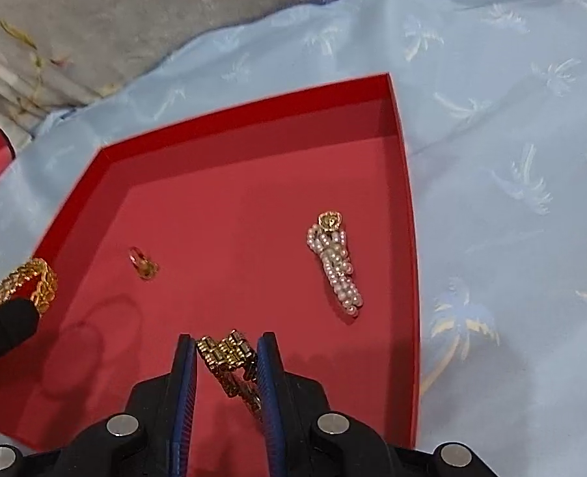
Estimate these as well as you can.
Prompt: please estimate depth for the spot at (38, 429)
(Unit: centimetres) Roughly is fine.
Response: 20 centimetres

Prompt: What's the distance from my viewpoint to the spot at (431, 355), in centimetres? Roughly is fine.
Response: 17 centimetres

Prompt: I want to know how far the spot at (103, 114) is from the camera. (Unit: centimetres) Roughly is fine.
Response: 44 centimetres

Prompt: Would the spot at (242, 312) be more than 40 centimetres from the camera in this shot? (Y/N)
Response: N

